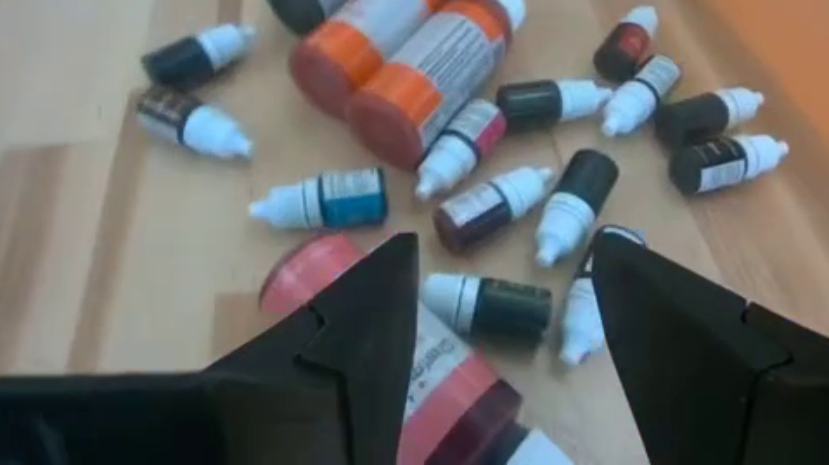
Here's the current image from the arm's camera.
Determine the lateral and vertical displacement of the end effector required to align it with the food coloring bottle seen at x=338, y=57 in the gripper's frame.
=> left 5.4 centimeters, up 1.5 centimeters
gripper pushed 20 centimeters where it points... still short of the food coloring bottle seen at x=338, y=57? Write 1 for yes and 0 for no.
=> 0
